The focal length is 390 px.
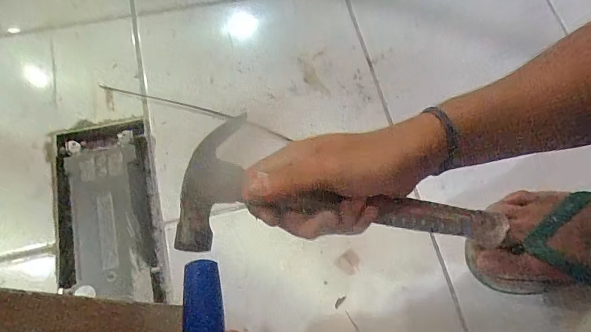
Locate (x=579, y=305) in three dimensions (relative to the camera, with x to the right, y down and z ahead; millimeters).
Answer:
(317, 156, 435)

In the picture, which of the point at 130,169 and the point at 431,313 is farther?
the point at 130,169

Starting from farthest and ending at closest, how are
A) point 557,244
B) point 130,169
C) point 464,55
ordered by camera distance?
1. point 464,55
2. point 130,169
3. point 557,244

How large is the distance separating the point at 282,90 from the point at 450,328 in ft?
1.13

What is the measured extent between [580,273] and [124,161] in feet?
1.71

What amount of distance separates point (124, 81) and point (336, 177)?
363mm

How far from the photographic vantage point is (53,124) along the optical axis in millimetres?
474

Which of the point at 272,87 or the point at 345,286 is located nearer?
the point at 345,286

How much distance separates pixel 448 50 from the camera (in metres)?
0.58

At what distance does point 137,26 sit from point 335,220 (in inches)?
16.54

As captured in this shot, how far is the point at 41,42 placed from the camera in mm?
510

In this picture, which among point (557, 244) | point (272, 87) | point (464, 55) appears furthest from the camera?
point (464, 55)

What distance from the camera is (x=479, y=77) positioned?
0.57 m

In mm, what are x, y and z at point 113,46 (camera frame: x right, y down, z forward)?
(-241, -158, 516)

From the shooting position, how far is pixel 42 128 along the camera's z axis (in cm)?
47.0

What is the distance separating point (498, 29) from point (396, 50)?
0.16m

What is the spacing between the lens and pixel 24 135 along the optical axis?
461mm

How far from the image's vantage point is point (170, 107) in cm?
49.2

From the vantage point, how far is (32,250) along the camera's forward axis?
0.42 m

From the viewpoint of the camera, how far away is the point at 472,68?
56.9 centimetres

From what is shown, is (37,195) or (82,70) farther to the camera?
(82,70)

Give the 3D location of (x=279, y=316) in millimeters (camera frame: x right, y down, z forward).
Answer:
(-17, 163, 420)

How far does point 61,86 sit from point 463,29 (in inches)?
22.07
